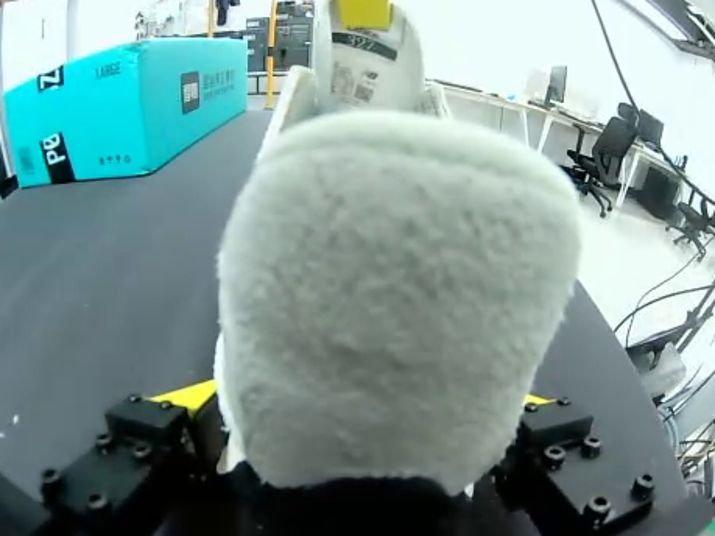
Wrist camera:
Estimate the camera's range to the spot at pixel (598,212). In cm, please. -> ~256.1 cm.
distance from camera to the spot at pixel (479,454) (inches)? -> ~2.2 in.
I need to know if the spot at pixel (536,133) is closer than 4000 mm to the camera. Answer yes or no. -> Yes.
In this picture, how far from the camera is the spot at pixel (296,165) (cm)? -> ~4.4 cm.
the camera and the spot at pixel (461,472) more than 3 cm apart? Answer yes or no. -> Yes.
